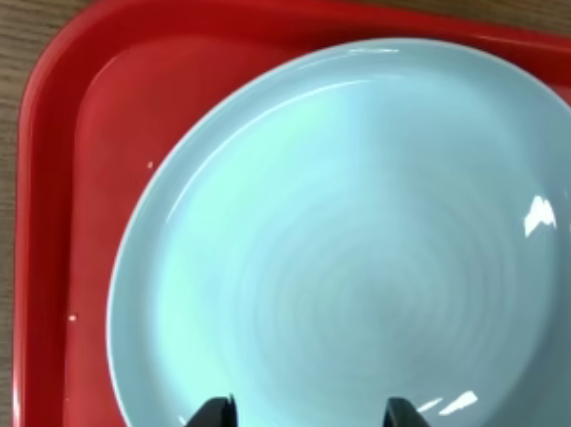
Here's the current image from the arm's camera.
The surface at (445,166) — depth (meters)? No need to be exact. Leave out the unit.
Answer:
0.22
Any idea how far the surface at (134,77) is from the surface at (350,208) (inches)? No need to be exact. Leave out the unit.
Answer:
3
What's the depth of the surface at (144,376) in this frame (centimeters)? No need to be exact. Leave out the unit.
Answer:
21
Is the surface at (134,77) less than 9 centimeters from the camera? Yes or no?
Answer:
no
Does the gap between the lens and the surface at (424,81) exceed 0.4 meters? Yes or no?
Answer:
no
